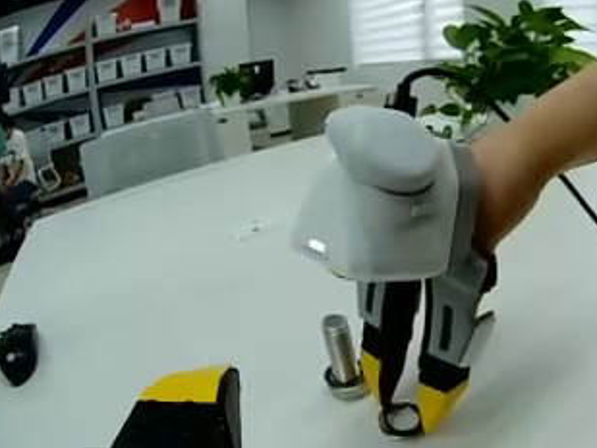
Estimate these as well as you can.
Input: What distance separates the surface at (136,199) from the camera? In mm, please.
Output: 960
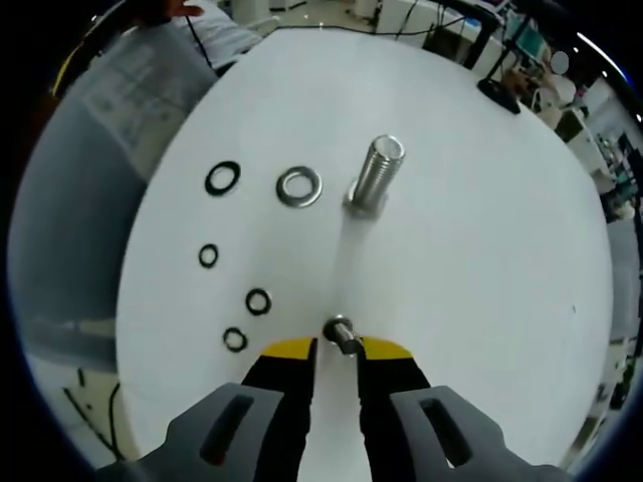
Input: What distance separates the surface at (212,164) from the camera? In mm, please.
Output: 161
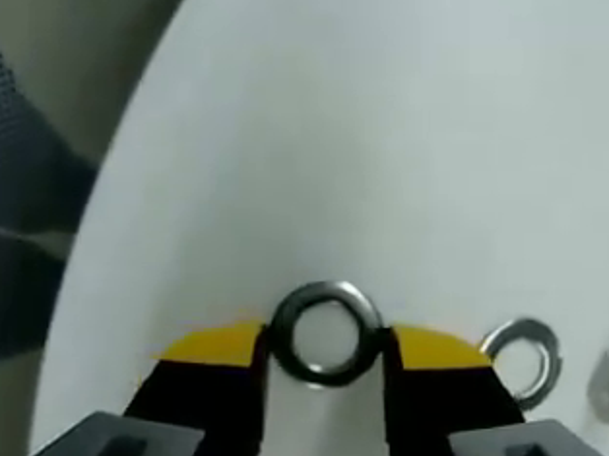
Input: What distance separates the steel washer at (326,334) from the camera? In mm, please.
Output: 128
